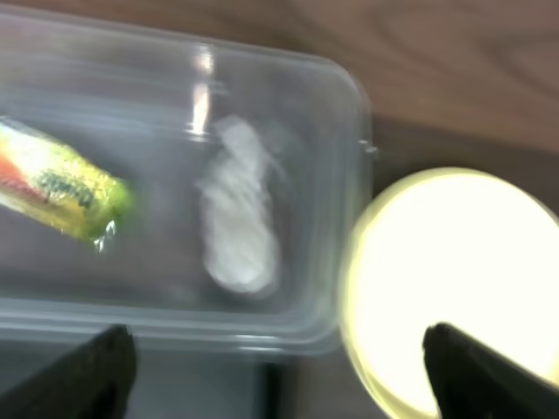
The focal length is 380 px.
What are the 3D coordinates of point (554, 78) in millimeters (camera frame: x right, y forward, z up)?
(240, 328, 114)

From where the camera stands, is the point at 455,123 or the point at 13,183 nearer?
the point at 13,183

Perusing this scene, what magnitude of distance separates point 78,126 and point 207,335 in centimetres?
16.7

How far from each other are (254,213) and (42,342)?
153 mm

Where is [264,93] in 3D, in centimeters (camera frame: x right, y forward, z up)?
(-1.1, 28.3, 8.7)

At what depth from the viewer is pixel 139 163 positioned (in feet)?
0.848

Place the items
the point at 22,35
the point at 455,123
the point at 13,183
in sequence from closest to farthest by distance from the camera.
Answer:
the point at 13,183 < the point at 22,35 < the point at 455,123

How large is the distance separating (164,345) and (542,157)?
1.059 feet

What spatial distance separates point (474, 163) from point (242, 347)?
22.4 centimetres

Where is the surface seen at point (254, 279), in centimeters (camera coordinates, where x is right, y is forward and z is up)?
(-1.6, 23.8, -4.4)

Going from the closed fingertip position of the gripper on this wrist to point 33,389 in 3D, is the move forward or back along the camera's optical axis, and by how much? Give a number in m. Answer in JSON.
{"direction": "back", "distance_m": 0.032}

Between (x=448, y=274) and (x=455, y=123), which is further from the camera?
(x=455, y=123)

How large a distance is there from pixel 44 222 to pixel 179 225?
0.281 ft

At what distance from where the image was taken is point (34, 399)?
2.38 inches

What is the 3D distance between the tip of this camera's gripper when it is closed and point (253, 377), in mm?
168

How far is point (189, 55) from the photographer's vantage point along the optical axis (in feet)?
0.918

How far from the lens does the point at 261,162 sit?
26.7cm

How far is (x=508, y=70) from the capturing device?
1.056ft

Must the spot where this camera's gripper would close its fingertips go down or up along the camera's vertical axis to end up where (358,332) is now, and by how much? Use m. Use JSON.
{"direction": "down", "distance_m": 0.050}

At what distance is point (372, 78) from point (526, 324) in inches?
8.61

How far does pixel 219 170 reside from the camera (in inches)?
10.32

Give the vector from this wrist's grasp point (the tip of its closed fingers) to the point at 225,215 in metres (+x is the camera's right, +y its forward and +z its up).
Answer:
(-0.034, 0.151, 0.030)

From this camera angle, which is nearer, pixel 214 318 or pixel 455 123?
pixel 214 318

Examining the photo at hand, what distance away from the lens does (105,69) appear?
0.268 m

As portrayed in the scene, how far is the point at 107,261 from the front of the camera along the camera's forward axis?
244mm

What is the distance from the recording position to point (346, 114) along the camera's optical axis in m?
0.289

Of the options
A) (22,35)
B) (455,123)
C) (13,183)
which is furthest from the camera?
(455,123)
